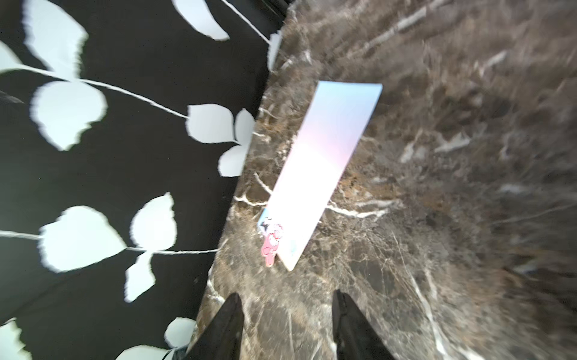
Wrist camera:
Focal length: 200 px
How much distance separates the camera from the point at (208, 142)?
39.3 centimeters

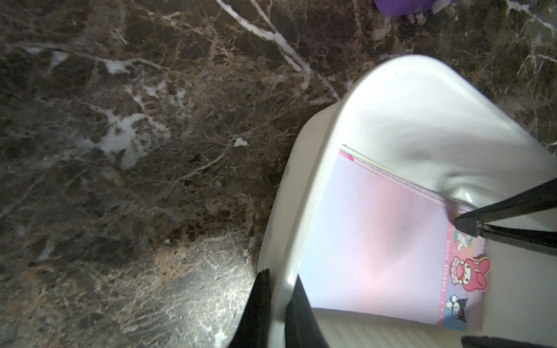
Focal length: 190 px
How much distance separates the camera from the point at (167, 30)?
11.2 centimeters

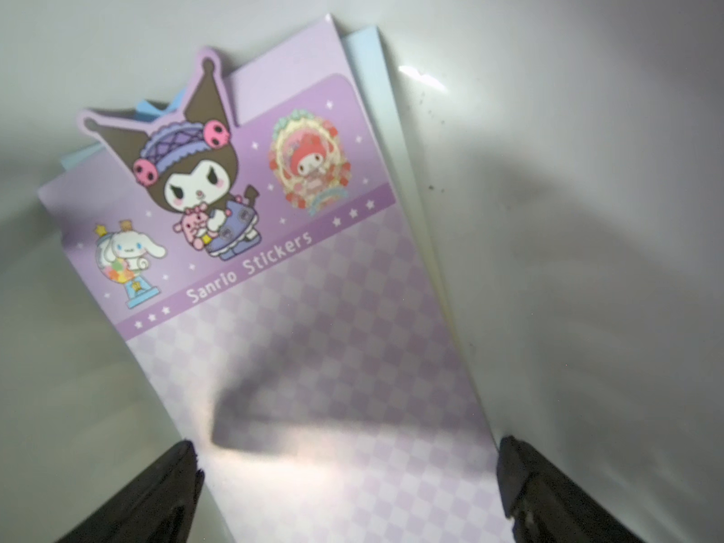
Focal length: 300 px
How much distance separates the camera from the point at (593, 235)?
9.0 centimeters

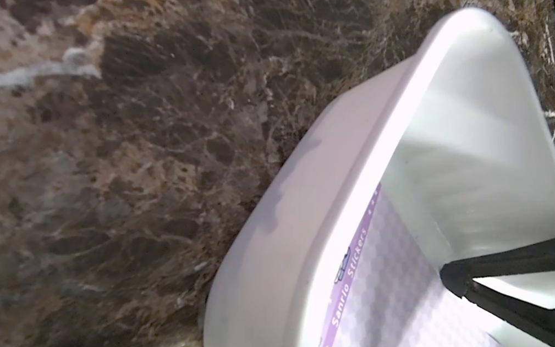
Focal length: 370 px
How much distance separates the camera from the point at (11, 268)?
9.7 centimeters

